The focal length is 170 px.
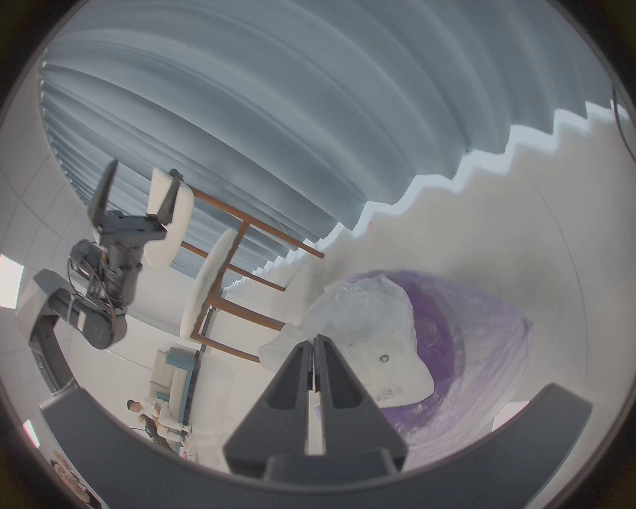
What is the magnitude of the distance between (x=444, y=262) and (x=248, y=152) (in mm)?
647

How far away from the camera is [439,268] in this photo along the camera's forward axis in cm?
37.5

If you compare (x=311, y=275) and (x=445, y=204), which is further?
(x=311, y=275)

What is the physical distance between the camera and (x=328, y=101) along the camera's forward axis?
362 millimetres

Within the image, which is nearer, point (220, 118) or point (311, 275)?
point (220, 118)

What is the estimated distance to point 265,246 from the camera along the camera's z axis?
1.032 metres

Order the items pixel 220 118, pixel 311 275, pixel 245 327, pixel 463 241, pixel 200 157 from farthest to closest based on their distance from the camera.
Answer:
1. pixel 245 327
2. pixel 311 275
3. pixel 200 157
4. pixel 220 118
5. pixel 463 241

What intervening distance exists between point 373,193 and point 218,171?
0.588 m

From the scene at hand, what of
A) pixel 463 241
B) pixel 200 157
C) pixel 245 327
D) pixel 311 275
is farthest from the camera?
pixel 245 327

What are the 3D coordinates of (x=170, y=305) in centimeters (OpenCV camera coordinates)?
(-246.3, 83.6, 225.3)

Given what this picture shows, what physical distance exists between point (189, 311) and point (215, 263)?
0.442ft

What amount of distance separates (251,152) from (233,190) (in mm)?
214

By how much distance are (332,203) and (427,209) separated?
0.335 m

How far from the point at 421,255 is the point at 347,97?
48.4 centimetres

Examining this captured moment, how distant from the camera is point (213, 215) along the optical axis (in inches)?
33.36

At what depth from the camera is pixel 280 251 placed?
1.084 m

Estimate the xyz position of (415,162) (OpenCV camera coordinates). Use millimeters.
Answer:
(314, -295, 463)

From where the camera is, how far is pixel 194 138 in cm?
47.1

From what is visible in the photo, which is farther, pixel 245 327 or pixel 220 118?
pixel 245 327

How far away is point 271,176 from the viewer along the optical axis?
0.628 metres

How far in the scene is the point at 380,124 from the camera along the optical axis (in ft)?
1.322

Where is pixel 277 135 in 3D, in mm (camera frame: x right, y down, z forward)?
(-132, -394, 489)

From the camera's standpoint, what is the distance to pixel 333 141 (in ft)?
1.361
